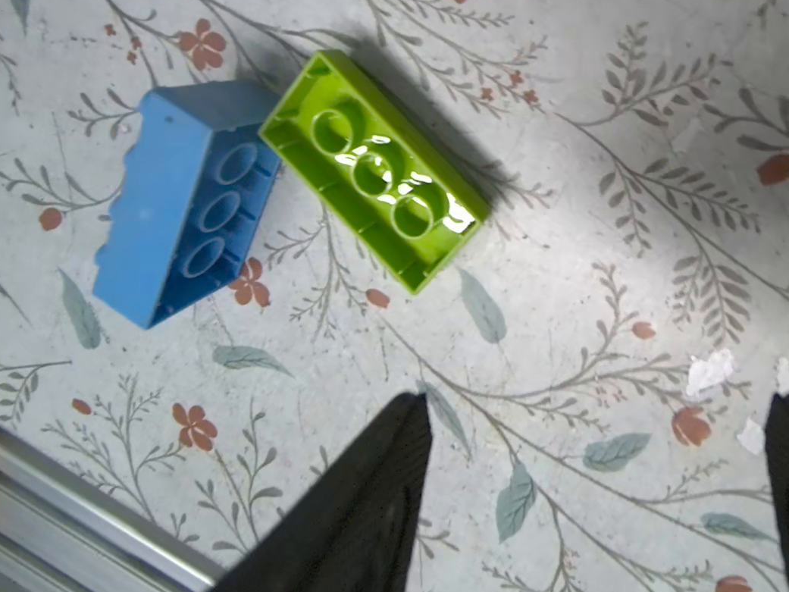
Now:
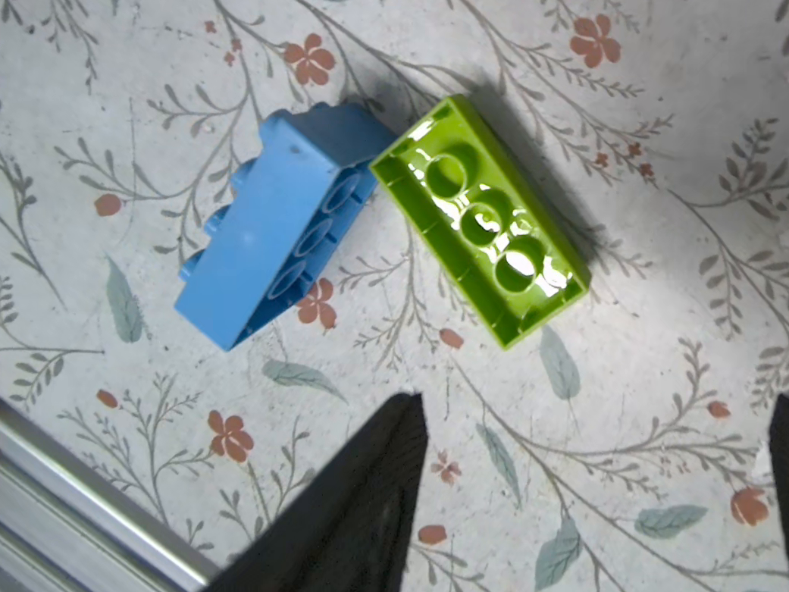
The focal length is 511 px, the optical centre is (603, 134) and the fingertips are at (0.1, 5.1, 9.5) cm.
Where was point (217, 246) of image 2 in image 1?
[119, 228]
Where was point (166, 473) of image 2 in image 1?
[145, 471]
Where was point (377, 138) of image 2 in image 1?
[265, 105]
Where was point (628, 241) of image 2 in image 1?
[526, 172]
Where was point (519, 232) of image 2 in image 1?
[421, 179]
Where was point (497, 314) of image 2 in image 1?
[405, 262]
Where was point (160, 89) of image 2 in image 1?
[76, 98]
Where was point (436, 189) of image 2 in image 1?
[326, 146]
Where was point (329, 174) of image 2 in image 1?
[204, 138]
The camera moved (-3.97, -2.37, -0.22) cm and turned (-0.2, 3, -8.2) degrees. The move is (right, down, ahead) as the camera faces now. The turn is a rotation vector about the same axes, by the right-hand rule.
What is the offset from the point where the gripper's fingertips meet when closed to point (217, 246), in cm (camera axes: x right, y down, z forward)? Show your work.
In image 1: (119, 228)
Lens distortion: small
Without the rotation = (119, 228) rotated by (0.2, -3, 8.2) degrees = (57, 155)
Disparity in x = 57 − 217 = -160 px
Pixels from centre = 57 − 603 = -546 px
Depth = (focal length × move right − pixels from centre × move ahead) ÷ disparity = (511 × (-3.97) − (-546) × (-0.22)) ÷ (-160) = (-2028.67 − 120.12) ÷ (-160) = -2148.79 ÷ (-160) = 13.4 cm
Right of the camera = (x − centre x) × depth ÷ focal length = (217 − 603) × 13.4 ÷ 511 = -10.1 cm
Down from the camera = (y − centre y) × depth ÷ focal length = (246 − 134) × 13.4 ÷ 511 = 2.9 cm
Offset = (right, down, depth) − fingertips = (-10.1, 2.9, 13.4) − (0.1, 5.1, 9.5) = (-10.2, -2.2, 3.9) cm
Between the fingers? no
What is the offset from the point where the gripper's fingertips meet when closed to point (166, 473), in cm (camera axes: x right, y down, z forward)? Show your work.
In image 1: (145, 471)
Lens distortion: small
Without the rotation = (145, 471) rotated by (0.2, -3, 8.2) degrees = (49, 412)
Disparity in x = 49 − 166 = -117 px
Pixels from centre = 49 − 603 = -554 px
Depth = (focal length × move right − pixels from centre × move ahead) ÷ disparity = (511 × (-3.97) − (-554) × (-0.22)) ÷ (-117) = (-2028.67 − 121.88) ÷ (-117) = -2150.55 ÷ (-117) = 18.4 cm
Right of the camera ≈ -15.8 cm
Down from the camera ≈ 11.5 cm
Offset = (right, down, depth) − fingertips = (-15.8, 11.5, 18.4) − (0.1, 5.1, 9.5) = (-15.9, 6.4, 8.9) cm
Between the fingers? no
